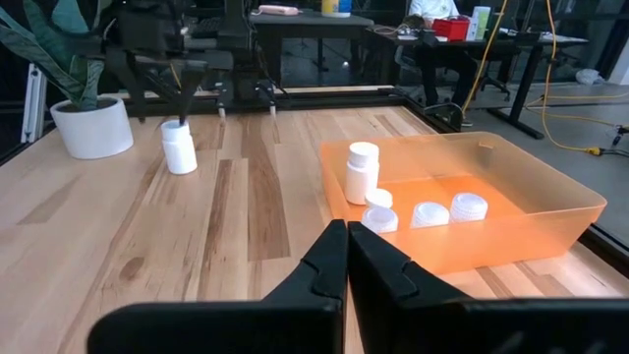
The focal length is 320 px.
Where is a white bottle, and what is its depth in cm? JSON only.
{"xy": [178, 143], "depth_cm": 44.4}
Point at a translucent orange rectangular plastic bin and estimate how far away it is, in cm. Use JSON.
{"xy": [435, 166], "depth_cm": 45.9}
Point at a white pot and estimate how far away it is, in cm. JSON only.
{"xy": [94, 131], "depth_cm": 47.8}
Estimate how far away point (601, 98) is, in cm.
389.3
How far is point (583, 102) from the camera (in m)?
3.770
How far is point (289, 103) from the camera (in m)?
0.720
